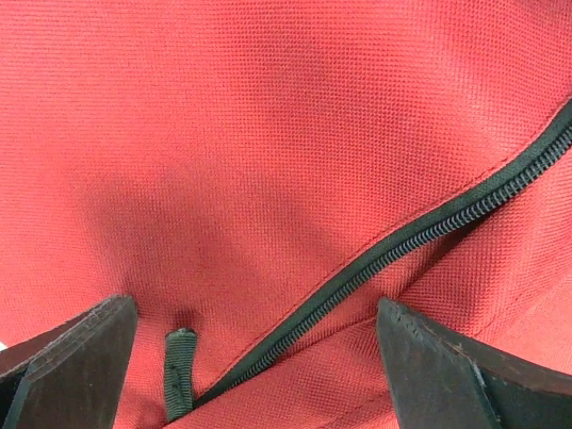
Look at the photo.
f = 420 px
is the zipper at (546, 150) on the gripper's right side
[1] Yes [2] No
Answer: [1] Yes
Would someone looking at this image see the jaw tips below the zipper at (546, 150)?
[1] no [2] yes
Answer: [2] yes
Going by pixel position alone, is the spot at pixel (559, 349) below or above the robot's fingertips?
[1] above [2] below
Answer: [2] below
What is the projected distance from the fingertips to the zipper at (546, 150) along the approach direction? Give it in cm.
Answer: 1.3 cm
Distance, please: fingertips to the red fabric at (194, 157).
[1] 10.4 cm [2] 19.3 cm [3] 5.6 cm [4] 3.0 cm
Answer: [3] 5.6 cm
